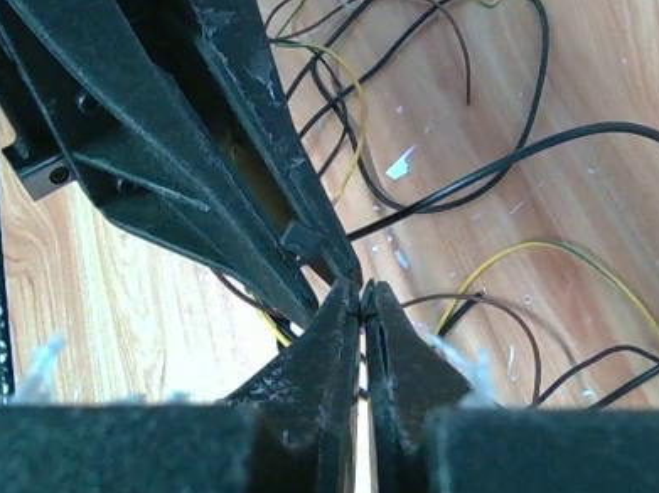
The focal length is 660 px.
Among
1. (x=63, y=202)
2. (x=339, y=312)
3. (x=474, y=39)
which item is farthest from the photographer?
(x=63, y=202)

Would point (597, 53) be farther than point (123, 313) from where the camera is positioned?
No

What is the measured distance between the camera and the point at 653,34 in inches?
9.97

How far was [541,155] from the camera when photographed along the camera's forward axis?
0.260m

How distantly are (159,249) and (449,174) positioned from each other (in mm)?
150

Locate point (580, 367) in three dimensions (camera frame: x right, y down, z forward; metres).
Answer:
(0.090, 0.044, 0.233)

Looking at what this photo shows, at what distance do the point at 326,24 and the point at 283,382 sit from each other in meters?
0.272

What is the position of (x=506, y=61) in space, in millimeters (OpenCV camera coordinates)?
(77, -81, 278)

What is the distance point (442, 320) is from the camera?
25.9 cm

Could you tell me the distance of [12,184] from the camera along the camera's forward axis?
0.394 m

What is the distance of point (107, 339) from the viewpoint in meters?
0.330

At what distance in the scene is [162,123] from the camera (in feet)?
0.475

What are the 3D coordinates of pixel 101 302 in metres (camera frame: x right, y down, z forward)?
(-0.114, 0.027, 0.338)

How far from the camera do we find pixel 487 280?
256mm

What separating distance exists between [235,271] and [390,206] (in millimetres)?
124

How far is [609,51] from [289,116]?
0.167 m

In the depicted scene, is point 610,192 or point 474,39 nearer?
point 610,192

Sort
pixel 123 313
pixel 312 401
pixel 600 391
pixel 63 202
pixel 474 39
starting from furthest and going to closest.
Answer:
pixel 63 202, pixel 123 313, pixel 474 39, pixel 600 391, pixel 312 401

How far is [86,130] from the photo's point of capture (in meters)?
0.173

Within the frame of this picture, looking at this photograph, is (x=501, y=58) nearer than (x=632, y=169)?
No

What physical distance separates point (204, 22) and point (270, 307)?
7.1 cm

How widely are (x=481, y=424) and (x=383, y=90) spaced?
28.0cm

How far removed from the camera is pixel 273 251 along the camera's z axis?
15.6 centimetres
